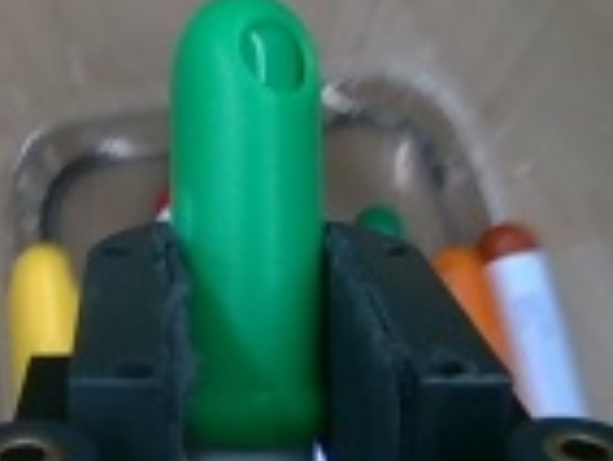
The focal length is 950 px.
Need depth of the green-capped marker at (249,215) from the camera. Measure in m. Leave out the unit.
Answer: 0.102
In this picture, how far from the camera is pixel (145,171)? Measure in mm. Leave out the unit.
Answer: 240
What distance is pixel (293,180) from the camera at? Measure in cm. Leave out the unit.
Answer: 10.6
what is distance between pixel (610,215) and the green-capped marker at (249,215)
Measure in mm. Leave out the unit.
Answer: 151
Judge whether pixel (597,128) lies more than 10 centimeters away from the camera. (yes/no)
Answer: Yes
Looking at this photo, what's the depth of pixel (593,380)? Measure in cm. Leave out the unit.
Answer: 23.6
